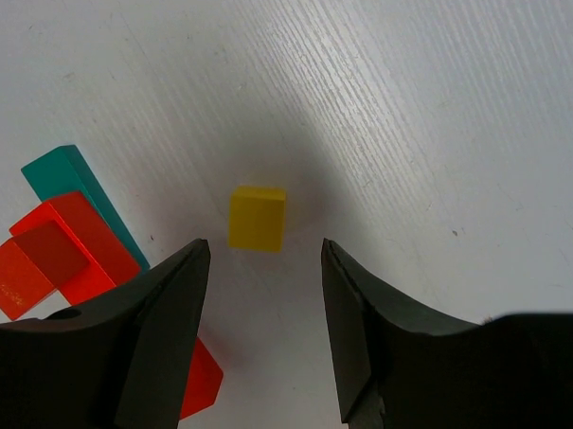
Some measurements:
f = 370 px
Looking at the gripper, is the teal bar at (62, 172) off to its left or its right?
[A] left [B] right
[A] left
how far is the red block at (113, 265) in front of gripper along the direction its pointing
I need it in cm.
0.5 cm.
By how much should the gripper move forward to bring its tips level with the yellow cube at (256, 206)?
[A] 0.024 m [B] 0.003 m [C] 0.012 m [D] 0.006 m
[A] 0.024 m
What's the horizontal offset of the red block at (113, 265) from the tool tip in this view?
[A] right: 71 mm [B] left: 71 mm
[B] left: 71 mm
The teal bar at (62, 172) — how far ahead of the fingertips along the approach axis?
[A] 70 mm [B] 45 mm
[B] 45 mm
